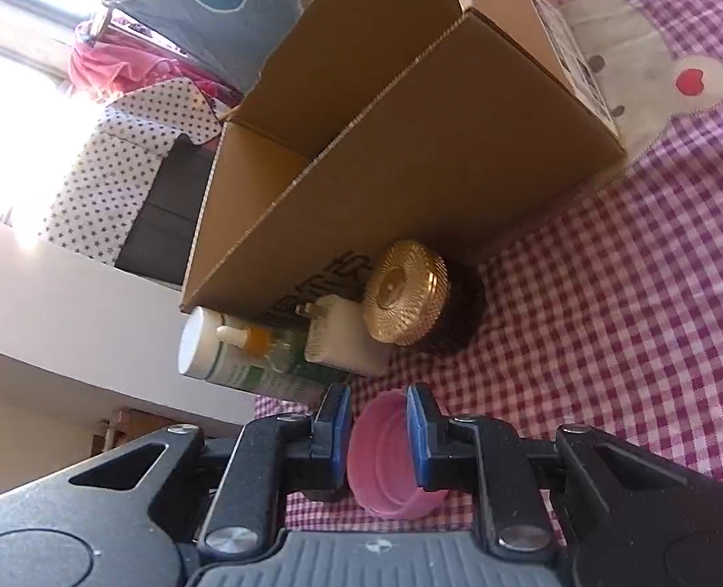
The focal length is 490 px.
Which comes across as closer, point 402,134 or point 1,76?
point 402,134

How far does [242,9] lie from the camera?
59.40 inches

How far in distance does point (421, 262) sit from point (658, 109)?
0.142 metres

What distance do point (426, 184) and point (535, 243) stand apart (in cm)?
6.4

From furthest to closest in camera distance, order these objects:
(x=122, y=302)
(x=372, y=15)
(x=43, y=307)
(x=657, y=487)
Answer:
1. (x=122, y=302)
2. (x=43, y=307)
3. (x=372, y=15)
4. (x=657, y=487)

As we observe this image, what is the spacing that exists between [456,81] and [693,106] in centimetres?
11.3

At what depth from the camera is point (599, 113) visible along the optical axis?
0.197 m

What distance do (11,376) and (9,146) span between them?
115.7 centimetres

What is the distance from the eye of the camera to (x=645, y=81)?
0.670 feet

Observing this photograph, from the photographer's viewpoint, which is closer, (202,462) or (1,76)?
(202,462)

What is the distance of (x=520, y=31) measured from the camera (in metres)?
0.172

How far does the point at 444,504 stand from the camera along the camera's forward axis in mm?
237

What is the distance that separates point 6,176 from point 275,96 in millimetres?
1710

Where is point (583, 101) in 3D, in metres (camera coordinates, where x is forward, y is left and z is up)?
(0.186, -0.094, 0.081)

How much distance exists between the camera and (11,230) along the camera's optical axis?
912 mm

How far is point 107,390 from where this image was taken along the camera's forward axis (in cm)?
94.7

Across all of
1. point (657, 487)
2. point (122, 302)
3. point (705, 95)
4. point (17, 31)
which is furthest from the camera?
point (17, 31)

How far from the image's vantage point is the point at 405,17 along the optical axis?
35.3cm

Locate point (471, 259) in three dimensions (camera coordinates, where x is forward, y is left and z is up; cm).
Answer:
(27.8, -6.2, 1.9)

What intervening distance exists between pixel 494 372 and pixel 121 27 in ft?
6.594

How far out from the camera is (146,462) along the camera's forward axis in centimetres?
7.8

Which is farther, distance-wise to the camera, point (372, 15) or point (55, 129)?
point (55, 129)

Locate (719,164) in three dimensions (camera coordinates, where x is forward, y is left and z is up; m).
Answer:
(0.160, -0.146, 0.051)
